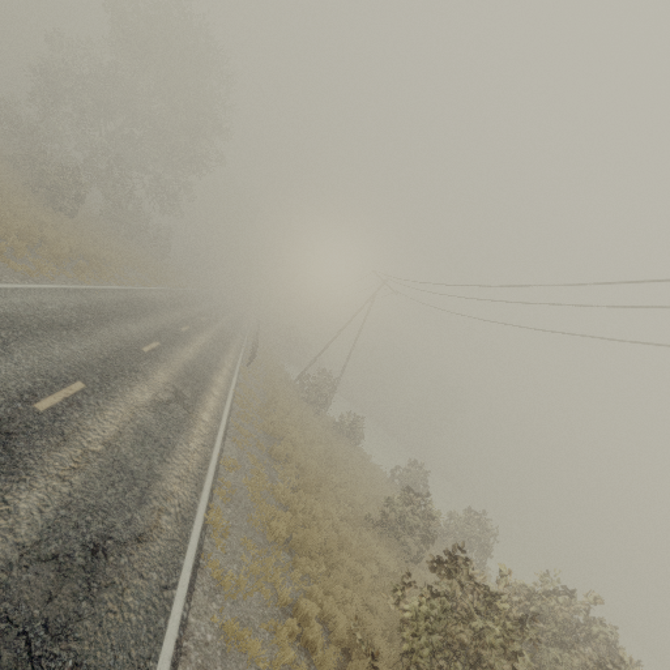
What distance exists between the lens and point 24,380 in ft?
26.4

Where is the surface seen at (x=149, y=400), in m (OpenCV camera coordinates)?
(-5.00, 1.74, 11.38)

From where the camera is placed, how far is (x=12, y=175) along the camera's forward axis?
86.7 feet

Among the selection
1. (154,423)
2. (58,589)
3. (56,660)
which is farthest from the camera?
(154,423)

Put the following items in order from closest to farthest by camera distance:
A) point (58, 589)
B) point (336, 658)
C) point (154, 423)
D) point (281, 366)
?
point (58, 589), point (336, 658), point (154, 423), point (281, 366)

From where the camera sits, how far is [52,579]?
5.09 meters

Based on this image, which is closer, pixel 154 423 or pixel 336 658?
pixel 336 658

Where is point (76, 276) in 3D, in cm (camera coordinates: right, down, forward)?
(-1091, -251, 1762)

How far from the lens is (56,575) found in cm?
517

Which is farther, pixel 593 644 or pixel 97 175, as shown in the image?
pixel 97 175

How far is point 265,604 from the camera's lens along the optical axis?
26.1 ft

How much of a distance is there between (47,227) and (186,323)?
317 inches

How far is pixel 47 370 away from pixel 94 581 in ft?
17.1

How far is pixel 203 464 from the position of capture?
1062cm

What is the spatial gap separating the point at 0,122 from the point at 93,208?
11321mm

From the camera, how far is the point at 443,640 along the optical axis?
756 centimetres

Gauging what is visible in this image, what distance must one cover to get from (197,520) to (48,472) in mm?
2977

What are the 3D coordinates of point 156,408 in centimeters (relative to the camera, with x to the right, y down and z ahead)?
(-478, 193, 1127)

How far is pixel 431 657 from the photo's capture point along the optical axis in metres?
7.98

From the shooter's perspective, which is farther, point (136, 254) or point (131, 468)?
point (136, 254)

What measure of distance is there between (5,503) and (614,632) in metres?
14.0

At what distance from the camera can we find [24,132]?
31.1 m
